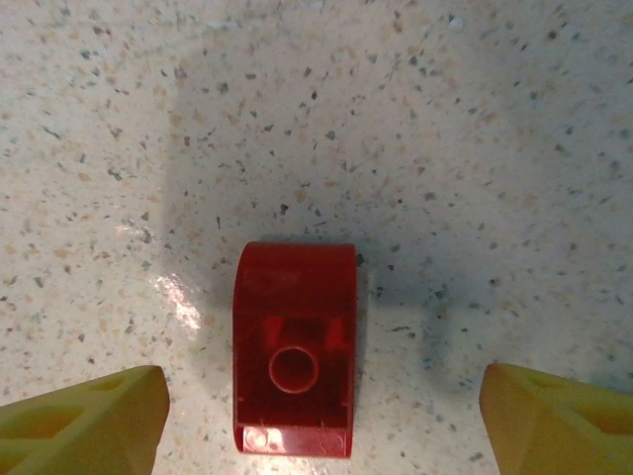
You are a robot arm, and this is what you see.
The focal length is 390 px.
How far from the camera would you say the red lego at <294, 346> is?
9.9 centimetres.
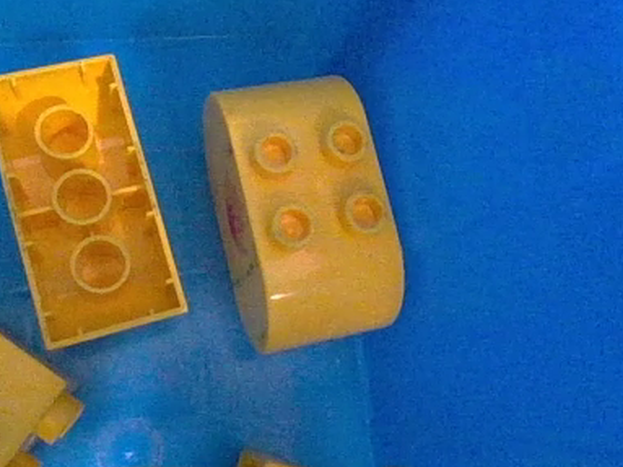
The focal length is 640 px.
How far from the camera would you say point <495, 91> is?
10.8 centimetres.
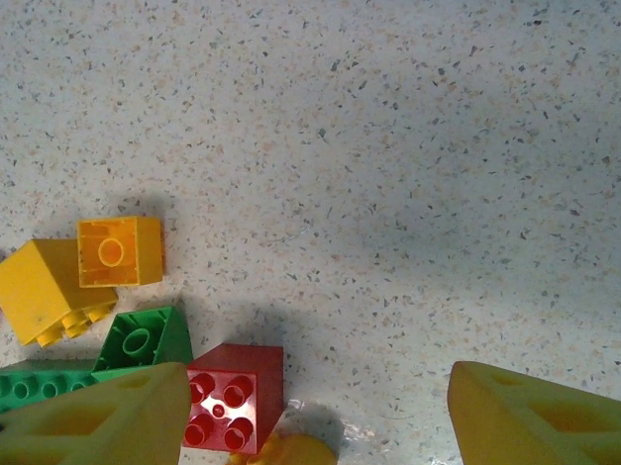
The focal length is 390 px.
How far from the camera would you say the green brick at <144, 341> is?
18.3 centimetres.
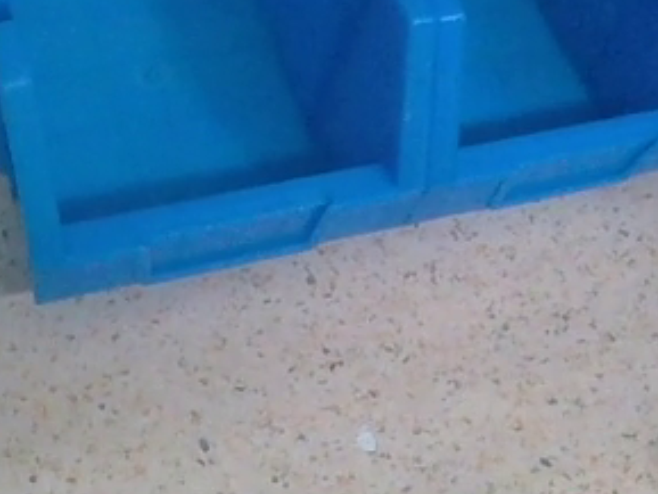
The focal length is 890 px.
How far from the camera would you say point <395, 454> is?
35.3 centimetres.
